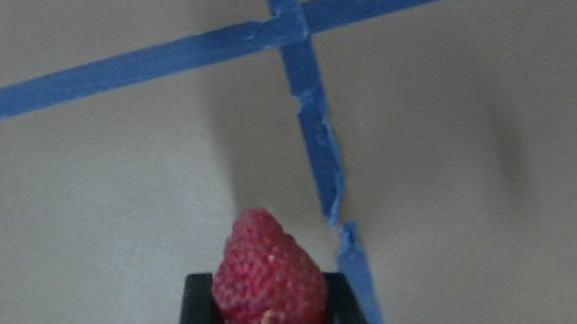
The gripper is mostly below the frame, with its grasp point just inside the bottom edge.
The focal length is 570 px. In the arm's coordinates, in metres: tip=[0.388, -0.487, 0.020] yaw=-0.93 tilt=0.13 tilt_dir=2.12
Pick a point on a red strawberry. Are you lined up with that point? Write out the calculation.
Red strawberry: at (270, 294)
Spot straight below the gripper: (265, 308)
Gap right in the image: about 0.003 m
Gap up in the image: about 0.014 m
Image right, in the arm's axes = (cos(yaw), sin(yaw)) = (cos(-0.93), sin(-0.93)) = (0.598, -0.802)
Image up, in the arm's axes = (-sin(yaw), cos(yaw)) = (0.802, 0.598)
Move = gap right * image right + gap up * image up = 0.003 * (0.598, -0.802) + 0.014 * (0.802, 0.598) = (0.013, 0.006) m
Goal = tip + move = (0.388, -0.487) + (0.013, 0.006) = (0.401, -0.481) m
Distance to move = sqrt(0.013^2 + 0.006^2) = 0.014 m
Lined up (within 0.02 m)? 0.014 < 0.02, so yes
